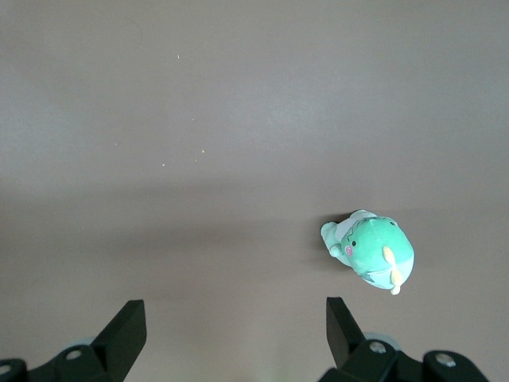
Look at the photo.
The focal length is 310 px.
how much do we shift the wrist sideways to center the fingers on the plush toy @ (368, 242)
In centimetres, please.
Answer:
18.2 centimeters to the right
The plush toy @ (368, 242) — how far ahead of the fingertips along the approach axis (centimetres)?
Answer:
29.2 centimeters
